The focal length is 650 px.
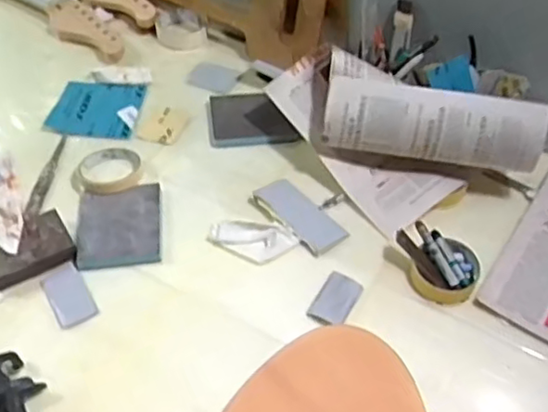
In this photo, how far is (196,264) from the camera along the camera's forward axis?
0.78 metres

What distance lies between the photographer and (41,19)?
43.24 inches

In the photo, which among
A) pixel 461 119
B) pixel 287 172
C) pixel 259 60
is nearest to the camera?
pixel 461 119

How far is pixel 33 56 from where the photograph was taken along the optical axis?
105.7 cm

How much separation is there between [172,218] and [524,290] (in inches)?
16.86

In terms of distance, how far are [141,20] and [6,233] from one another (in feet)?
1.48

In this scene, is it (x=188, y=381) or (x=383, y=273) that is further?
(x=383, y=273)

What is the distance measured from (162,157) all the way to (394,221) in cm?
32.6

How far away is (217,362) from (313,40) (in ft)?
1.63

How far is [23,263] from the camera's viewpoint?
759 mm

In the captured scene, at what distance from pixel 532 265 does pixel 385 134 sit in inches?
9.29

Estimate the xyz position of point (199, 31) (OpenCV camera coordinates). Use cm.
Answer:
(-12.1, -28.5, 107.6)

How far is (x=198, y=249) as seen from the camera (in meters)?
0.80

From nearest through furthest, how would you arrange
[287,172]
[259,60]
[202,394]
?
[202,394], [287,172], [259,60]

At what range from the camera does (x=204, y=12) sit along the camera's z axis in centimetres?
106.4

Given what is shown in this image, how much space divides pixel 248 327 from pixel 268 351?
42 millimetres

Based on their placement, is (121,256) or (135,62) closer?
(121,256)

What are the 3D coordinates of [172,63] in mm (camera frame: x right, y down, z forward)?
(-161, -225, 1043)

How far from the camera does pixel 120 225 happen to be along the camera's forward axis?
80.1cm

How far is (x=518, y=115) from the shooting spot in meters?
0.74

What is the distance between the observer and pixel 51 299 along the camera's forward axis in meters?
0.75

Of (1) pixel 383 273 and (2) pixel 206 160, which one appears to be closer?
(1) pixel 383 273

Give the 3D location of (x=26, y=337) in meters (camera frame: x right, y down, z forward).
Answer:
(-0.268, 0.142, 0.716)
